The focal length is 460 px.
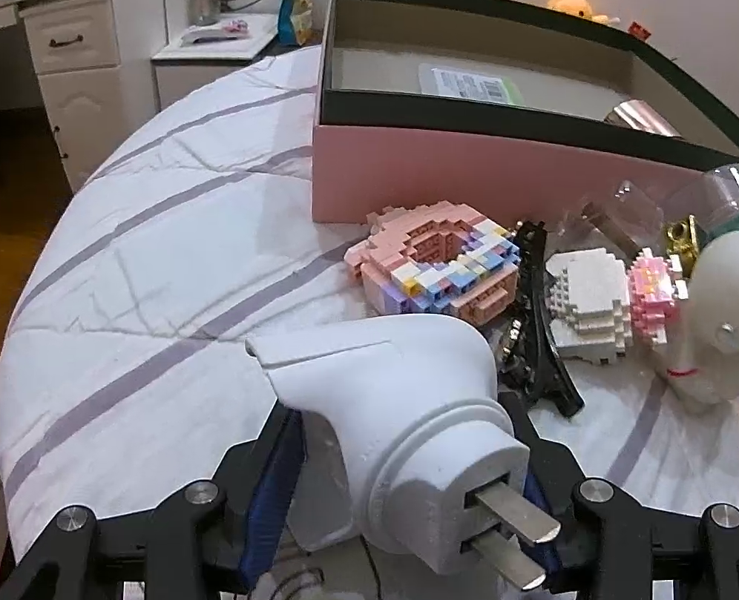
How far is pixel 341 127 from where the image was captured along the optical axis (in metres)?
0.158

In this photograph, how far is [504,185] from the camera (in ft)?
0.588

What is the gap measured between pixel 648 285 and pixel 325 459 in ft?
0.396

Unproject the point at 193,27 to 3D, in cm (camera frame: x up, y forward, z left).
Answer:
(79.3, 110.3, 53.1)

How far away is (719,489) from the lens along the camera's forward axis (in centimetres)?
11.7

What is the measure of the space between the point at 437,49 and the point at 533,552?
0.369 meters

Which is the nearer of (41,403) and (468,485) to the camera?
(468,485)

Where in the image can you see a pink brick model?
(442,260)

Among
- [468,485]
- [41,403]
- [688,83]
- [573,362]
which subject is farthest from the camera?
[688,83]

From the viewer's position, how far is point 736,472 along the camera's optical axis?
0.121 metres

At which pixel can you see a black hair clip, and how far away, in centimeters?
(542, 346), 14.3 centimeters

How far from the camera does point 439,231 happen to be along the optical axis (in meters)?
0.156

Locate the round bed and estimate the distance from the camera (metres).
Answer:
[168, 258], 0.164 metres

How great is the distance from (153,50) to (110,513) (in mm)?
1253

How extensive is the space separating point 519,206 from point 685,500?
13.6cm

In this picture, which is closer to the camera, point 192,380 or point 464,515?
point 464,515

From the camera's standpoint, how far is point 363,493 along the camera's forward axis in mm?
80

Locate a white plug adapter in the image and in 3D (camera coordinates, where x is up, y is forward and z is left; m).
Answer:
[404,414], at (-0.021, 0.081, -0.006)

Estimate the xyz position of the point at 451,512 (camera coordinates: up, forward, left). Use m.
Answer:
(-0.036, 0.071, -0.014)

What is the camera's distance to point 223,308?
0.151 m

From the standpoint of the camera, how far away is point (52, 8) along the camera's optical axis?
0.721 metres
